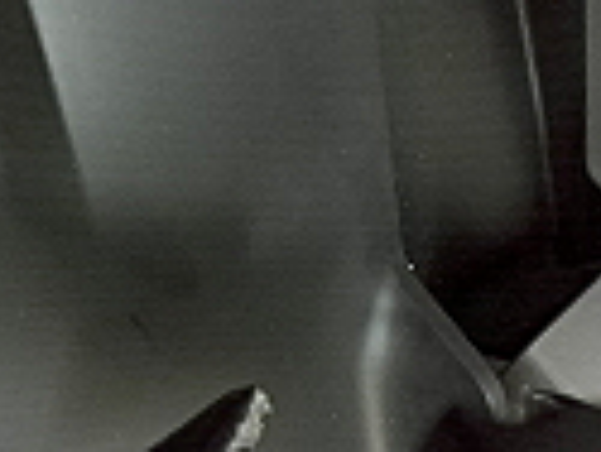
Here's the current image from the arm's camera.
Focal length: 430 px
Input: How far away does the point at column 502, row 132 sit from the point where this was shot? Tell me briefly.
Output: Close to 29.1 cm.
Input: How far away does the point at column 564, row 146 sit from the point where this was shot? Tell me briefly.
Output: Close to 31.0 cm.
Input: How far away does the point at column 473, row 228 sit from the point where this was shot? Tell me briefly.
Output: Close to 28.1 cm.
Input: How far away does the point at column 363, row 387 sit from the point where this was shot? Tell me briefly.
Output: Close to 19.2 cm.
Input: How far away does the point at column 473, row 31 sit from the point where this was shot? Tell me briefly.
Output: Close to 27.1 cm.
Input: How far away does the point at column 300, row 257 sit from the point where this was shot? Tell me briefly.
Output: Close to 16.8 cm.
